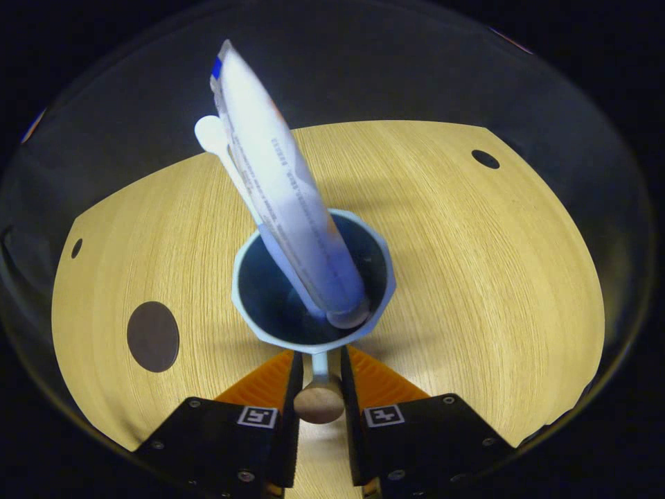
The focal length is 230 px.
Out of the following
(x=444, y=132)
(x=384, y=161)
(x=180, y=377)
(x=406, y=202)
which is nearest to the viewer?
(x=180, y=377)

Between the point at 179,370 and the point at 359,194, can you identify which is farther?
the point at 359,194

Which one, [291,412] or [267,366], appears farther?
[267,366]

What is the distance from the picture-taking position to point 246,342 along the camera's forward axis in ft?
0.523

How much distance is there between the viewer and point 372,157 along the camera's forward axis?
10.97 inches

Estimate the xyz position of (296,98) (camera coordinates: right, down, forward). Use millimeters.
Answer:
(-53, -286, 286)

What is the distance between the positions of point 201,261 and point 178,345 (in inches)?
3.99

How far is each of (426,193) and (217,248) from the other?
0.788 feet

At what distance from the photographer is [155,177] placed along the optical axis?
0.322 meters

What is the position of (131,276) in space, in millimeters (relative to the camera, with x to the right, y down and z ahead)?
(-258, 37, 197)

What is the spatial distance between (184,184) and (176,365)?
0.294m

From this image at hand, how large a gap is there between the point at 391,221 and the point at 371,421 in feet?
0.636

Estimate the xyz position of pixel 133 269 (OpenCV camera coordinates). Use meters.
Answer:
(-0.258, 0.027, 0.203)

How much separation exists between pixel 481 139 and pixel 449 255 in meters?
0.351

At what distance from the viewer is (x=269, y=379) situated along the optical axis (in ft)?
0.320

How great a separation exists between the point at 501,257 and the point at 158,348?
14.55 inches

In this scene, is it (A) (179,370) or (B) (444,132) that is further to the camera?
(B) (444,132)

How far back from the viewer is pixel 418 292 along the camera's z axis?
176mm

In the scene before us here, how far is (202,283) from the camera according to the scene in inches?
7.45

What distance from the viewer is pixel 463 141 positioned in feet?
1.029

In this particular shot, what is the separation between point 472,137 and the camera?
0.326m

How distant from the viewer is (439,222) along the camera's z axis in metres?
0.213

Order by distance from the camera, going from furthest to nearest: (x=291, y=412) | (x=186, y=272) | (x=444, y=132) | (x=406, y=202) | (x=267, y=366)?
(x=444, y=132)
(x=406, y=202)
(x=186, y=272)
(x=267, y=366)
(x=291, y=412)
